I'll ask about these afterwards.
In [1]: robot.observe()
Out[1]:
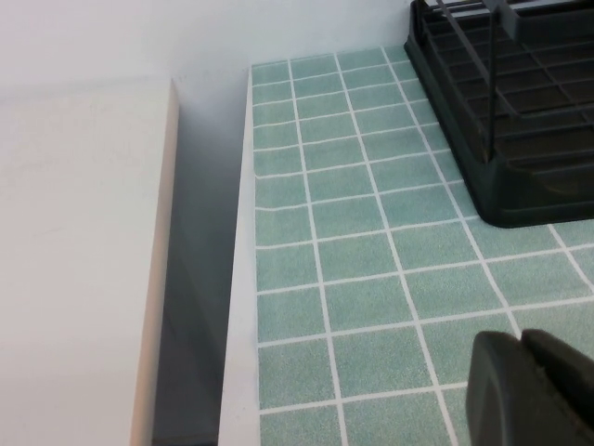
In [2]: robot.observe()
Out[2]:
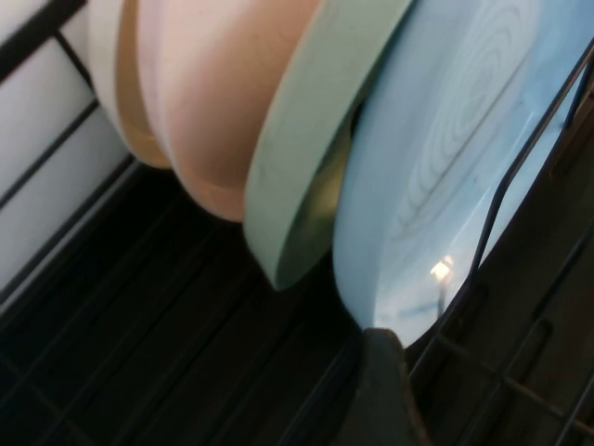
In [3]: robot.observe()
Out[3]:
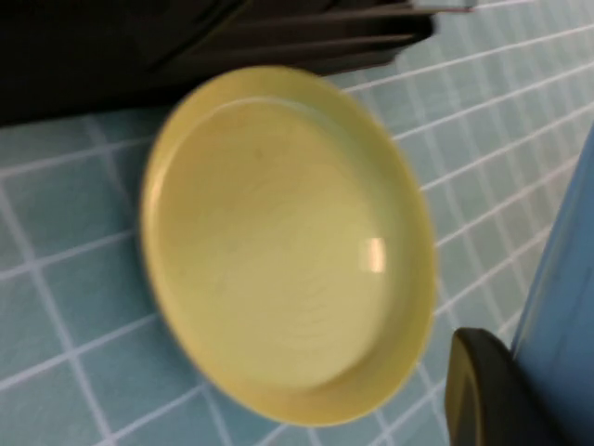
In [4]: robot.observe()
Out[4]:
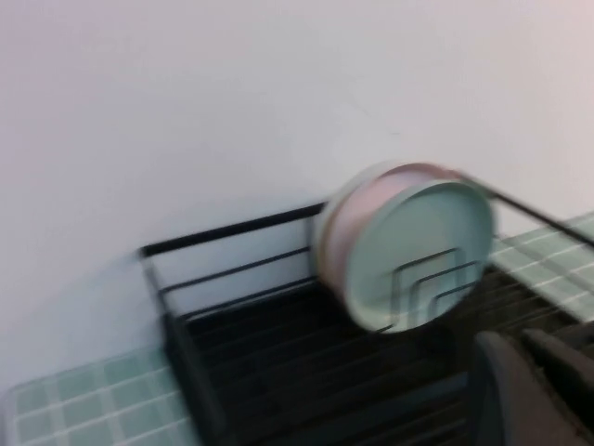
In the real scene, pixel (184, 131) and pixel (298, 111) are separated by 11.3 centimeters, point to point.
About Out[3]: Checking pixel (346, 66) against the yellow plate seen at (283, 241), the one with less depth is the yellow plate seen at (283, 241).
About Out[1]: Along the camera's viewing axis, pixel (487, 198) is 37.0 centimeters out.
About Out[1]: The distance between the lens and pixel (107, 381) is 32.4 centimeters.
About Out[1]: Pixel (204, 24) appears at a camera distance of 57.7 centimeters.
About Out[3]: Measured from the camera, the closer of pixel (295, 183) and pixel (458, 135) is pixel (295, 183).
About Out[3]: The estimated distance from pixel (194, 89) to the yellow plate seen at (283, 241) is 9.7 centimeters.
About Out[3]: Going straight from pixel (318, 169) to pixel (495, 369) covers 26.1 centimeters.
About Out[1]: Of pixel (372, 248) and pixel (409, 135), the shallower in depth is pixel (372, 248).
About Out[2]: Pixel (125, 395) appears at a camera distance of 26.3 centimeters.
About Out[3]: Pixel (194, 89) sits 29.5 centimeters from the camera.
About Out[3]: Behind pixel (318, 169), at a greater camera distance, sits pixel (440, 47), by 12.2 centimeters.
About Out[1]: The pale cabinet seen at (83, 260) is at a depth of 40.8 centimeters.
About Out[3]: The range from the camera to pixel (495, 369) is 9.5 centimeters.
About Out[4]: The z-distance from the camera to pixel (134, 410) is 50.6 centimeters.
